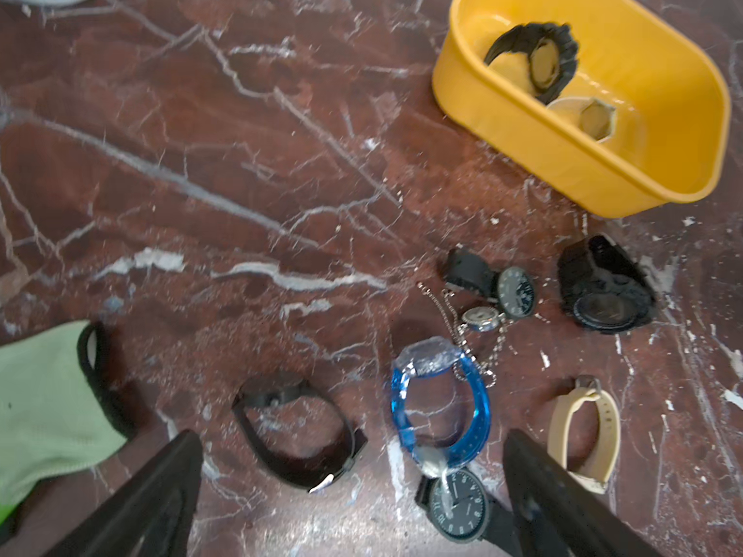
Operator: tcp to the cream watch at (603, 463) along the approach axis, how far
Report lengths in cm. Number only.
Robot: 9
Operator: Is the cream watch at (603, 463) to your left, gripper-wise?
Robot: no
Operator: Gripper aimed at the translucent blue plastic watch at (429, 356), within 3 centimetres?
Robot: no
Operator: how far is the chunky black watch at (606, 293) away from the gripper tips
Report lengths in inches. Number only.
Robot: 9
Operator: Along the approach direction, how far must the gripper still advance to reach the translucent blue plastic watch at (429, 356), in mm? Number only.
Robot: 97
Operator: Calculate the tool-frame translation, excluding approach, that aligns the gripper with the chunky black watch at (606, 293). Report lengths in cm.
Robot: 18 right and 4 down
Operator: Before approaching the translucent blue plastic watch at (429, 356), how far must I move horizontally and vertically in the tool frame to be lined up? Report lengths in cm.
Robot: 5 right and 5 down
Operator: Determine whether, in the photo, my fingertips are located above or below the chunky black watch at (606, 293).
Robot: below
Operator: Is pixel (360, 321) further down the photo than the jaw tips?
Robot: no
